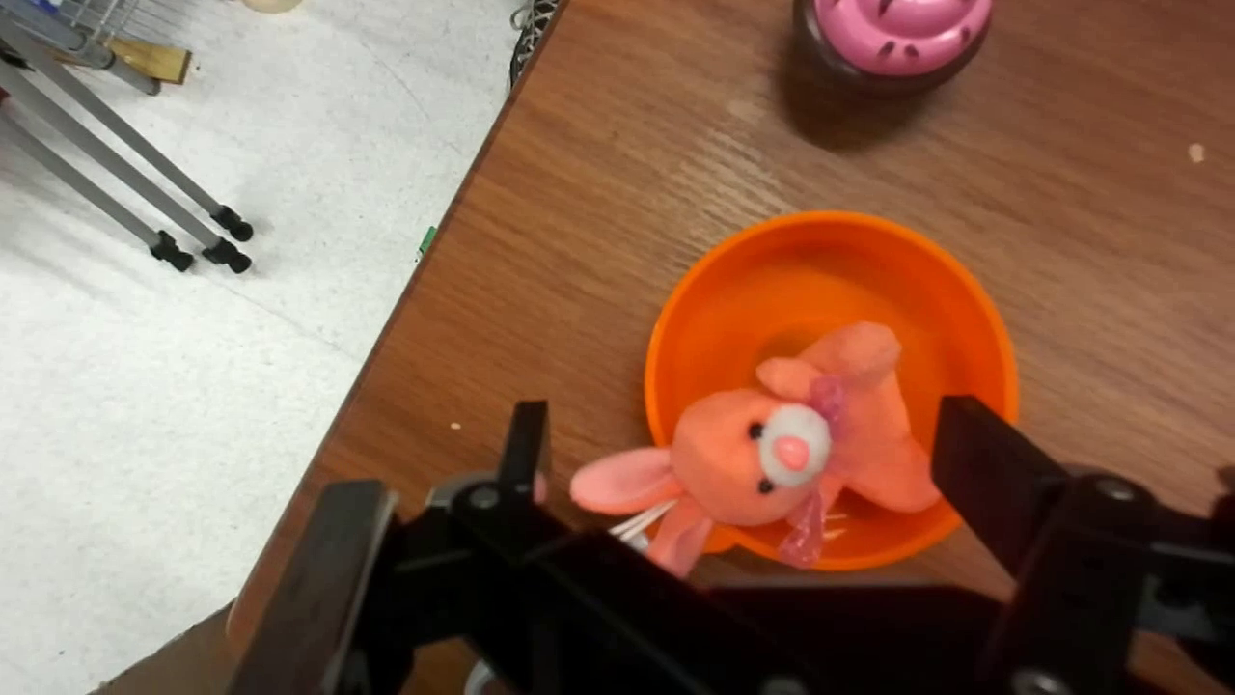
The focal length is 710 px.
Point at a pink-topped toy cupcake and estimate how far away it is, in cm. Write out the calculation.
Location: (902, 39)
Edge pixels: (805, 47), (979, 47)
Apparent size = 979 - 805 = 174 px
Real size ≈ 4.3 cm
Depth = focal length · real size / apparent size = 710 · 4.3 / 174 = 17.5 cm
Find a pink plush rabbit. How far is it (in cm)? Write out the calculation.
Location: (728, 454)
Edge pixels: (721, 392), (809, 567)
Apparent size = √((809 - 721)² + (567 - 392)²) = 196 px
Real size ≈ 4.8 cm
Depth = focal length · real size / apparent size = 710 · 4.8 / 196 = 17.4 cm
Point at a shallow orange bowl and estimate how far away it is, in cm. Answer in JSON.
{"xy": [820, 246], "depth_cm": 19.1}
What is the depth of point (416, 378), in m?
0.217
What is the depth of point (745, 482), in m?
0.165
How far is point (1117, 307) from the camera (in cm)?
20.2
